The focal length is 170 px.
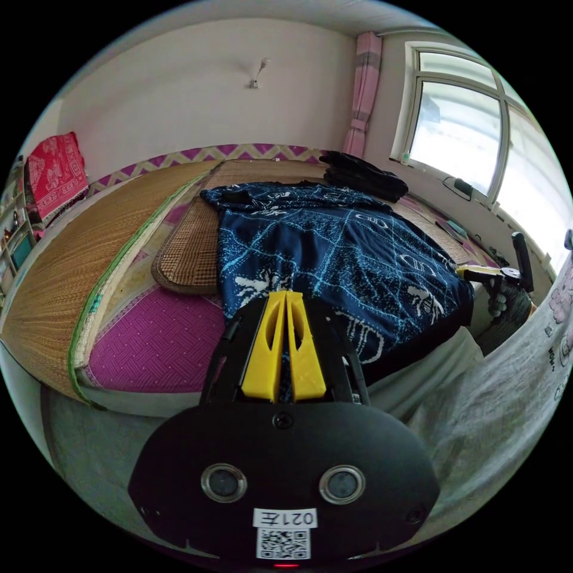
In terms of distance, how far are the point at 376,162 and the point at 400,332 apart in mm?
2620

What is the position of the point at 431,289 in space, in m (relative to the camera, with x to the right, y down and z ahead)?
(0.335, -0.006, 0.308)

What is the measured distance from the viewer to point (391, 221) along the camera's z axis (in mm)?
510

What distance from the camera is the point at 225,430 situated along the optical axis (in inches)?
1.67

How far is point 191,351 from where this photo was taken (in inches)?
7.67

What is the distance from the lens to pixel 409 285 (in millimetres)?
291

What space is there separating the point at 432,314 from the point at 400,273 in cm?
11.5

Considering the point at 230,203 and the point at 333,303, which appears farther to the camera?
the point at 230,203

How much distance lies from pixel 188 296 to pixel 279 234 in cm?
22.5

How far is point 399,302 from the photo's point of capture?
0.894 feet

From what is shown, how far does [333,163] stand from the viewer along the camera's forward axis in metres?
0.845

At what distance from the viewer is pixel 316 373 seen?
6.8 cm

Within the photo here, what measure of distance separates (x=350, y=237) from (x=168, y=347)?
0.441 metres

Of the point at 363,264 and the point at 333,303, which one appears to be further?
the point at 363,264

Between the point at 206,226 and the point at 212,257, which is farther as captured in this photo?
the point at 206,226

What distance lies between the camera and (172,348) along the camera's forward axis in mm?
192

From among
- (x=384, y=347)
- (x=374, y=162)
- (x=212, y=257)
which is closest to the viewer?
(x=384, y=347)

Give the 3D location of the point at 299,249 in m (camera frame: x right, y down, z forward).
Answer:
(0.023, -0.086, 0.335)

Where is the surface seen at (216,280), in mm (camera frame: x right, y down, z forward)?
(-119, -19, 263)

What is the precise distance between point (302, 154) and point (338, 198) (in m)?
2.312

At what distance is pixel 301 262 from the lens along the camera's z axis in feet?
1.015

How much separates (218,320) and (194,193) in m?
0.720

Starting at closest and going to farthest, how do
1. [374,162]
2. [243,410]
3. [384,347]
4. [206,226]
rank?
1. [243,410]
2. [384,347]
3. [206,226]
4. [374,162]
